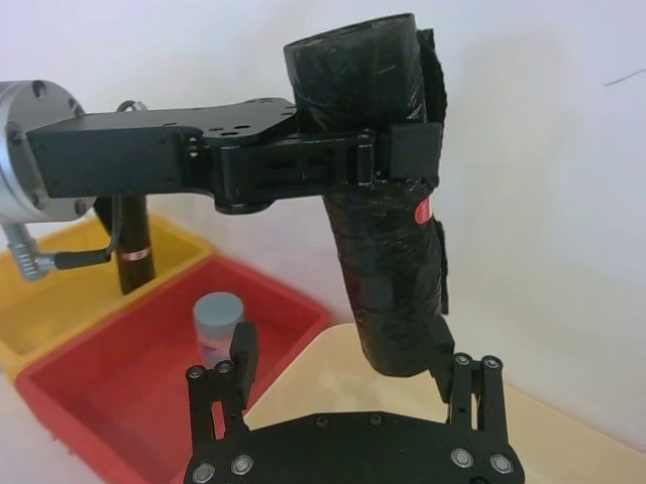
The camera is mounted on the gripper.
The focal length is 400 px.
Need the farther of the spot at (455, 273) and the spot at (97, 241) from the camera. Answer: The spot at (97, 241)
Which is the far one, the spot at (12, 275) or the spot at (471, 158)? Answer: The spot at (12, 275)
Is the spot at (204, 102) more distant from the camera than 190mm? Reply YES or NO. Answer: YES
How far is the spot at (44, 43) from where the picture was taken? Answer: 528mm
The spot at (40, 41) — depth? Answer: 530mm
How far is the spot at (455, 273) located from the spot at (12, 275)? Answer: 498mm
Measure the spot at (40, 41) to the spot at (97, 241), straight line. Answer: 285mm
